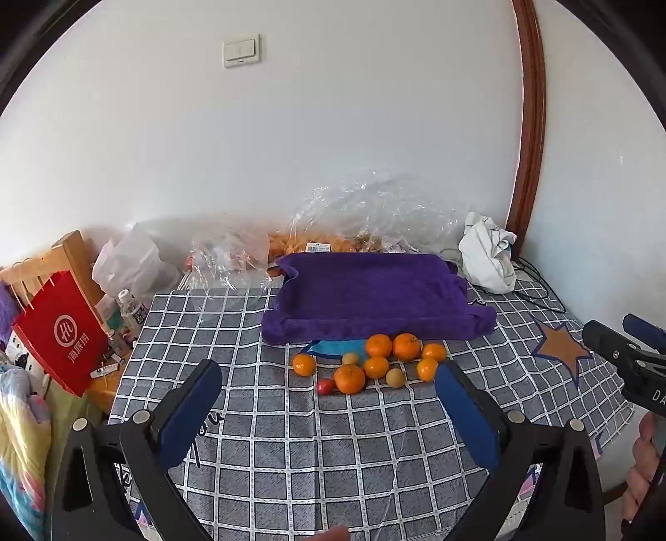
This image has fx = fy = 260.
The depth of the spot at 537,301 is 46.4 cm.
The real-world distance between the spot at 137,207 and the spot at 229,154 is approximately 33.2 cm.
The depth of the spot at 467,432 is 7.4 cm.
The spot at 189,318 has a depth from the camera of 42.6 cm.
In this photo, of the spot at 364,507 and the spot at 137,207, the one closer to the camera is the spot at 364,507.
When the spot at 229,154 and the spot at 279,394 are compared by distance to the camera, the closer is the spot at 279,394.
